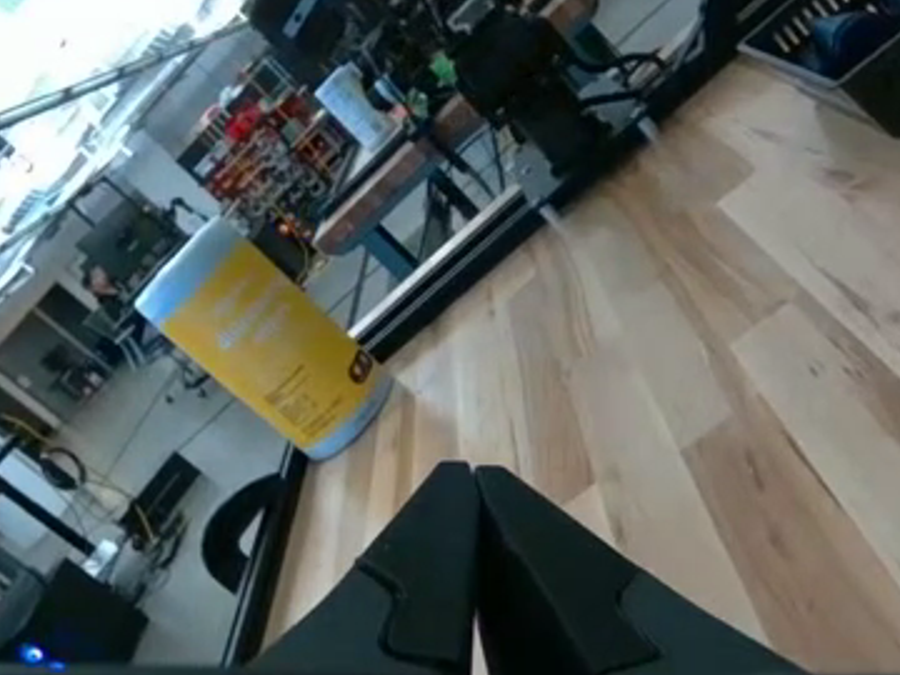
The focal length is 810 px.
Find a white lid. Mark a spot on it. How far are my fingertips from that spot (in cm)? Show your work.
Where the fingertips would meet: at (476, 517), depth ≈ 11.0 cm
White lid: at (191, 271), depth ≈ 64.9 cm
Forward = object depth − fingertip depth = 64.9 − 11.0 = 53.9 cm
Right of the fingertips ≈ -17.8 cm
Down from the fingertips ≈ -10.3 cm
Total distance = √(forward² + right² + down²) = √(53.9² + (-17.8)² + (-10.3)²) = 57.7 cm
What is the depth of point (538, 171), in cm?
75.6
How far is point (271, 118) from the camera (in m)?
5.326
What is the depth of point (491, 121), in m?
0.701
